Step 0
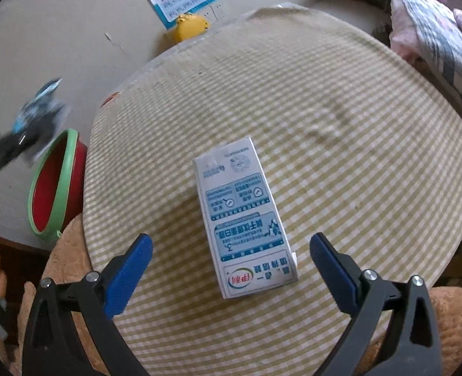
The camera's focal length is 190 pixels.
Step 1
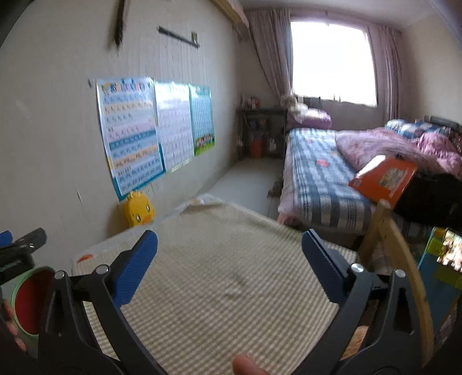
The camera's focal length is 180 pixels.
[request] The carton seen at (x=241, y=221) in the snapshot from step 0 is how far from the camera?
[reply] 13 centimetres.
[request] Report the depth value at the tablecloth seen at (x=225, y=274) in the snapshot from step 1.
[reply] 33 centimetres.
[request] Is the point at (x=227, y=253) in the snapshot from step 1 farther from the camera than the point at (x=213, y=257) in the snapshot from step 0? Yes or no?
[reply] Yes.
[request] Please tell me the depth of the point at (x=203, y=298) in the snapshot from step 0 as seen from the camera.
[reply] 15 centimetres.
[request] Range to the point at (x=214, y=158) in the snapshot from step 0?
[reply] 15 centimetres.
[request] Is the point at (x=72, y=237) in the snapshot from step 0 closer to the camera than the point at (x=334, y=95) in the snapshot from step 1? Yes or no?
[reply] Yes.
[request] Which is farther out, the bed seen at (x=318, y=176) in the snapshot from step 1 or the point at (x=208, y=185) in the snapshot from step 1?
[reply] The point at (x=208, y=185) in the snapshot from step 1.
